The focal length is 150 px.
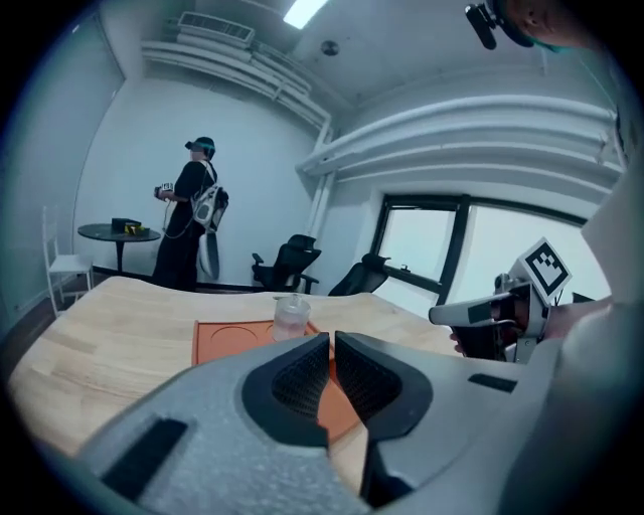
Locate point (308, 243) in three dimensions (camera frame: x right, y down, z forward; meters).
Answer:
(-0.182, -0.147, 1.586)

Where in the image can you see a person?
(190, 226)

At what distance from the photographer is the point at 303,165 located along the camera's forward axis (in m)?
1.96

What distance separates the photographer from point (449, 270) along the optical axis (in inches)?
44.20

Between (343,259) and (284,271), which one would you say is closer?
(284,271)

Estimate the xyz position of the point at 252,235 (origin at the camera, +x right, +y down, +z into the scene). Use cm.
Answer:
(-100.2, -30.1, 194.3)

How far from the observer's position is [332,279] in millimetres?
1911

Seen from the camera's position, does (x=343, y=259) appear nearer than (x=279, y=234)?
Yes

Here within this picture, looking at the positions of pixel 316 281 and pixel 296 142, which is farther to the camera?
pixel 296 142

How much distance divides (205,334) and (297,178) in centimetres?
234.0

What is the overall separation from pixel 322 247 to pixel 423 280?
1.34 meters

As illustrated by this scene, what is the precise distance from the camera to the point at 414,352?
0.07 meters

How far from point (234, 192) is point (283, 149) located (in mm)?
938

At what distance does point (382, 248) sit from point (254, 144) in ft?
7.14

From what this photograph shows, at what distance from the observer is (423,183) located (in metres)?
1.22

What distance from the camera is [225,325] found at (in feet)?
0.83

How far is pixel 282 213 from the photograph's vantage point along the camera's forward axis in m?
2.12

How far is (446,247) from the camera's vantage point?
122.2 centimetres
